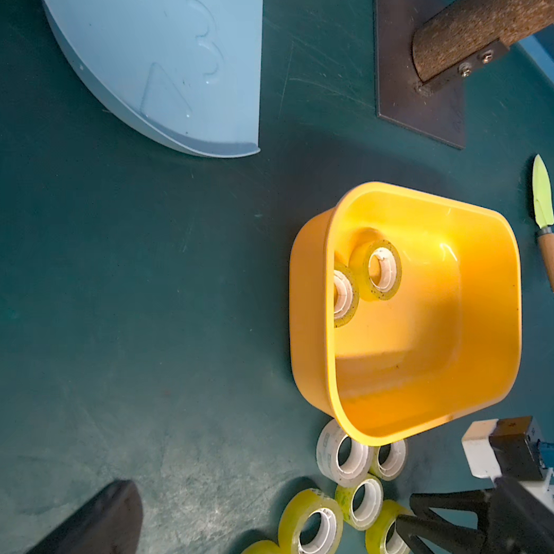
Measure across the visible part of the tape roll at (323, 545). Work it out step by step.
Physical size ~ 5.0 cm
Edge pixels: (282, 513), (336, 549)
Size in the image = sqrt((336 - 282)**2 + (549 - 513)**2) = 65 px
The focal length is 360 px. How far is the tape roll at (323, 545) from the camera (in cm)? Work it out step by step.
Distance from the camera = focal length * physical size / size in the image = 360 * 5.0 / 65 = 27.7 cm
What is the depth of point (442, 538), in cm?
27.3
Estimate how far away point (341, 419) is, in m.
0.210
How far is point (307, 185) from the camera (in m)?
0.278
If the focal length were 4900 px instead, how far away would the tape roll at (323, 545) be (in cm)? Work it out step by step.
Distance from the camera = focal length * physical size / size in the image = 4900 * 5.0 / 65 = 376.9 cm
